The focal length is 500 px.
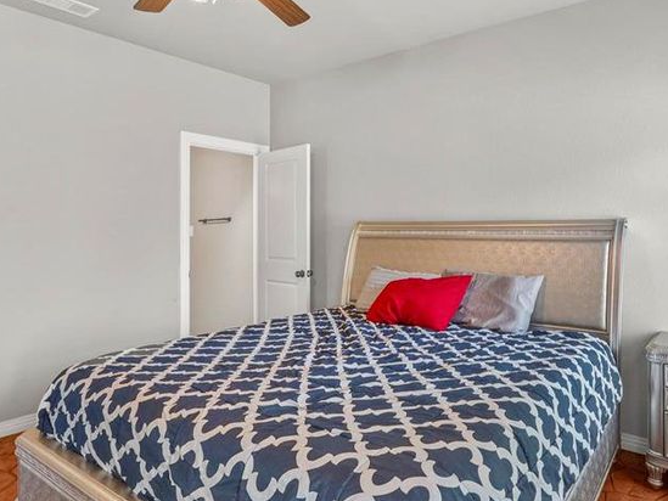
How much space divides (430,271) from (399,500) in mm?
2542

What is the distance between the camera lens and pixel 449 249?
3.54 metres

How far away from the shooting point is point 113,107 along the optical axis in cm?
397

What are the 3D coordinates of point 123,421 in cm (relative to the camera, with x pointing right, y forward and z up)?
(-71, 184, -58)

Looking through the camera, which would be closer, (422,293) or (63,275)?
(422,293)

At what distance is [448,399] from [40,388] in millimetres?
3110

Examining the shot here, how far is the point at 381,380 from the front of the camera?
1997mm

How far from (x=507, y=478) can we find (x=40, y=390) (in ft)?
11.1

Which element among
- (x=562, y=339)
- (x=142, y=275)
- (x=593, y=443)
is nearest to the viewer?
(x=593, y=443)

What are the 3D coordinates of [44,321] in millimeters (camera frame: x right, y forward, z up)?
(-1963, 3702, -478)

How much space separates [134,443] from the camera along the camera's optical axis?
1.76 metres

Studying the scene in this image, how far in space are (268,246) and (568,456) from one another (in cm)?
342

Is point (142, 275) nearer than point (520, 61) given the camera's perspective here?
No

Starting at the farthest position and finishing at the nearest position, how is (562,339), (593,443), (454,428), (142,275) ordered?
(142,275) > (562,339) > (593,443) > (454,428)

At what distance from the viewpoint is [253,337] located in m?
2.78

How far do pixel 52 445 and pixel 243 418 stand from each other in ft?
3.44

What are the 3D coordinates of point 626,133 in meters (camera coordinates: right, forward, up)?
(1.77, 2.85, 0.71)

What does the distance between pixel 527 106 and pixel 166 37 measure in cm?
272

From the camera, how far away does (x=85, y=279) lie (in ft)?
12.7

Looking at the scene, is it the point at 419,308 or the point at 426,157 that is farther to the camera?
the point at 426,157

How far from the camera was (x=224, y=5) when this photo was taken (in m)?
3.30

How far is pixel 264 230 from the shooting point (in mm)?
4793

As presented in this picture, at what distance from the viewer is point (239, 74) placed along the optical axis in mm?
4722
